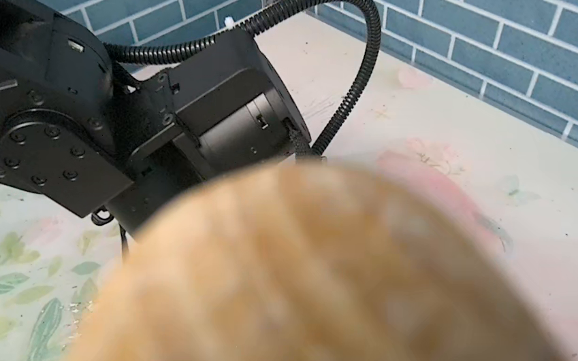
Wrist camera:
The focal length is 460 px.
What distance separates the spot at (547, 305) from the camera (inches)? approx. 16.5 in
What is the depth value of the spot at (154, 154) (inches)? approx. 9.1 in
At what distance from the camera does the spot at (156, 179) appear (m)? approx. 0.238 m
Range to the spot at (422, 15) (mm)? approx. 679 mm
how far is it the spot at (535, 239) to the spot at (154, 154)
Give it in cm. approx. 40.9 cm
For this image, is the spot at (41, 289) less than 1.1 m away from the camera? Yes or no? yes
